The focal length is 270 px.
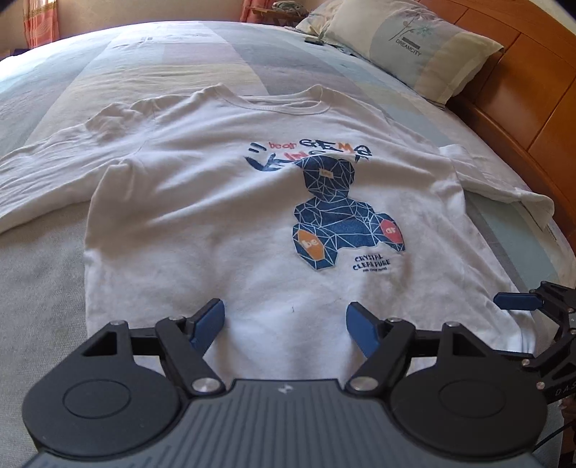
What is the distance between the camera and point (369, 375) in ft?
0.20

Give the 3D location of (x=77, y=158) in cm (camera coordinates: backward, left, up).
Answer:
(-19.1, 19.9, 8.1)

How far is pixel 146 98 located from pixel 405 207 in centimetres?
35.1

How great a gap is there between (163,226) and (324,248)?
0.12 m

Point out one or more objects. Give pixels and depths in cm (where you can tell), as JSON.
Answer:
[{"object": "wooden headboard", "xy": [522, 90]}, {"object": "pillow", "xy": [414, 47], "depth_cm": 60.9}, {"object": "striped bedspread", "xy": [180, 54], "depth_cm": 43.5}, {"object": "white long-sleeved shirt", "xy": [223, 230], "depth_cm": 18.5}]

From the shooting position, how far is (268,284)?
0.17 m

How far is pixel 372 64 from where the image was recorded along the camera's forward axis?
0.81 m

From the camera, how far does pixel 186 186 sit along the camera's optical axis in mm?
195

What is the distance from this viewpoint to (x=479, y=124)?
0.65m

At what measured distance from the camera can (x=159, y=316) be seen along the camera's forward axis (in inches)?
5.48

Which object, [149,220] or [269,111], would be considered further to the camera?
[269,111]

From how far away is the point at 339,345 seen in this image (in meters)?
0.15

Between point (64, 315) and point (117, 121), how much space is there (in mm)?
219

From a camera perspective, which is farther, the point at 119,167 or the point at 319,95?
the point at 319,95

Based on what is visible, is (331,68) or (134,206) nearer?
(134,206)

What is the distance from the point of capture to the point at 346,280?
0.18 m

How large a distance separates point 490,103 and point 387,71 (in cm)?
38.0

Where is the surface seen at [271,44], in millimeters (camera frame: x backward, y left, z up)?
(-623, 40, 575)
